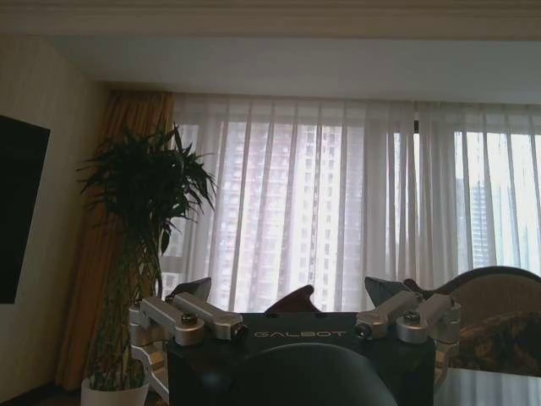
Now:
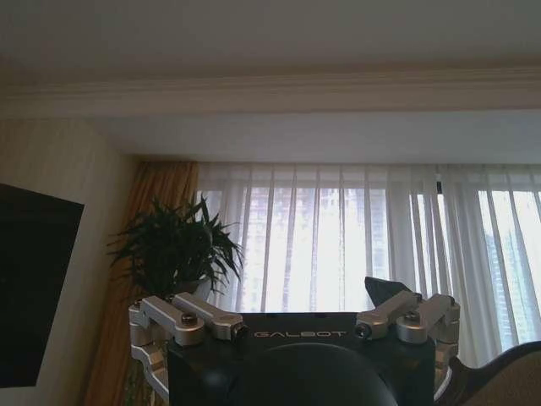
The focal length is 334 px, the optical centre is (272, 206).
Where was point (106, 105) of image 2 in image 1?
[67, 21]
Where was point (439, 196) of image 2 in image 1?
[416, 136]
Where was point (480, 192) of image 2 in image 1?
[456, 133]
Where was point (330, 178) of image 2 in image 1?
[309, 113]
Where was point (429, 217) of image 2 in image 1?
[404, 157]
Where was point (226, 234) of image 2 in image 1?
[200, 165]
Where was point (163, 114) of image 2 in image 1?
[132, 34]
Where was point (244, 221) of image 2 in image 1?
[220, 156]
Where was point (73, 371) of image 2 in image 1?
[53, 296]
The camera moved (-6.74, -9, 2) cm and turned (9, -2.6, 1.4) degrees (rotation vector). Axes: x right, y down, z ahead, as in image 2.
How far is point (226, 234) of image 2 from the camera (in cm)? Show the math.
In image 1: (200, 165)
Lens distortion: small
Without the rotation = (200, 165) rotated by (-9, 2.6, -1.4) degrees = (216, 219)
Disparity in y = 219 - 234 = -15 px
Pixels from centre = 219 - 206 = 13 px
Depth = (focal length × move down - pixels from centre × move ahead) / disparity = (334 × (-9) - 13 × 2) / (-15) = (-3006 - 26) / (-15) = -3032 / (-15) = 202.1 cm
